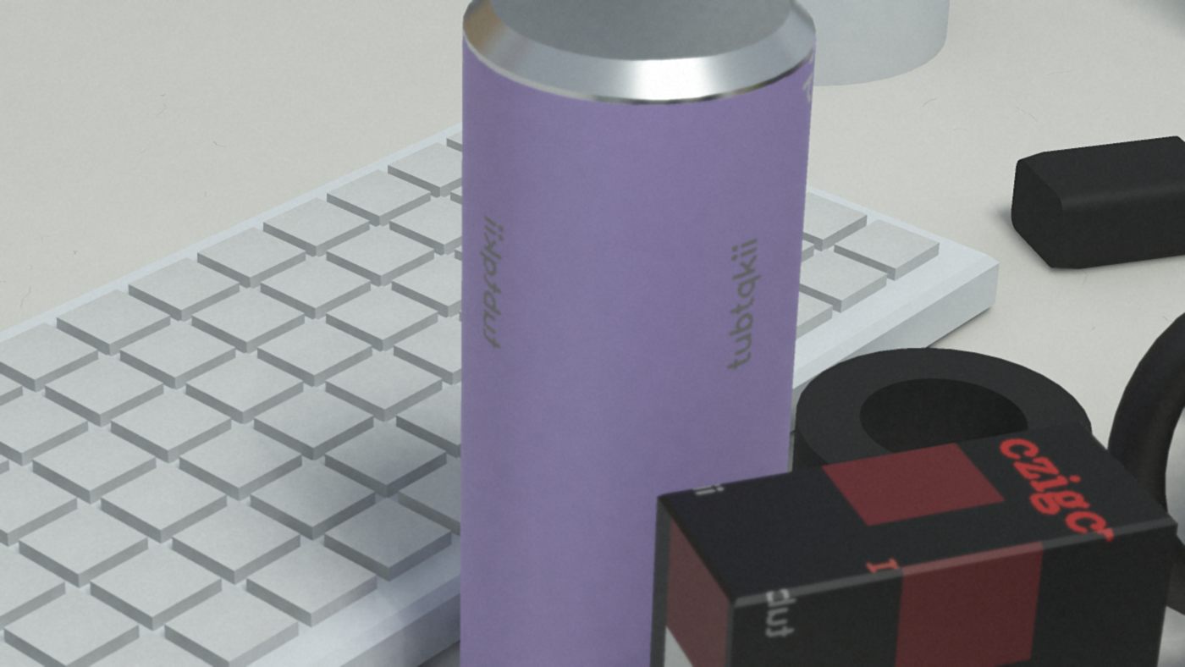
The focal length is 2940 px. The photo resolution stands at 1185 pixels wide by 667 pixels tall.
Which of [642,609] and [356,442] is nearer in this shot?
[642,609]

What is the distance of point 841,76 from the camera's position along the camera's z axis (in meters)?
0.735

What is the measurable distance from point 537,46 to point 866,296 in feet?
0.656

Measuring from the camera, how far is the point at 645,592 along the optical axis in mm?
460

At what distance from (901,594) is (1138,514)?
0.123 feet

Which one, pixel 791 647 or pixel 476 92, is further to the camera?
pixel 476 92

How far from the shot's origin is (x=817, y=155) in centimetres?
70.1

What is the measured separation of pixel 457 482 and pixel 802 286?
0.343ft

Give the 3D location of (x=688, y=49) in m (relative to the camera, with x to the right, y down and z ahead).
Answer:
(0.014, -0.041, 0.424)

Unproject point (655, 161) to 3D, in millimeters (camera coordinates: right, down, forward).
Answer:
(9, -25, 423)

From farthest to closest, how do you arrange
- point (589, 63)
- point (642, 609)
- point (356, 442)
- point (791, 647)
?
point (356, 442)
point (642, 609)
point (589, 63)
point (791, 647)

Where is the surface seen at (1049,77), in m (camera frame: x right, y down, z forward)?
(0.115, -0.065, 0.744)

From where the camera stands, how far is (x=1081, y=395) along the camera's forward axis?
606 mm

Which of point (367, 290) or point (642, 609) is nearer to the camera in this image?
point (642, 609)

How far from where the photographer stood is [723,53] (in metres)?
0.423

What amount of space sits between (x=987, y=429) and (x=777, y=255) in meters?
0.143

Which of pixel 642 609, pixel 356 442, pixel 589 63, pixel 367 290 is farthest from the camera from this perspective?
pixel 367 290

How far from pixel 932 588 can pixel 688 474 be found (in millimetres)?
63

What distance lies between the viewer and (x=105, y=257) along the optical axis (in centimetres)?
64.8

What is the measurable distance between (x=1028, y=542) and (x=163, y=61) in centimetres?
38.8

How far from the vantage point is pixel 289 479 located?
539 mm

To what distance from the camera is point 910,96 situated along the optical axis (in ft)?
2.401

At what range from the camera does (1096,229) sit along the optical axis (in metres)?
0.647
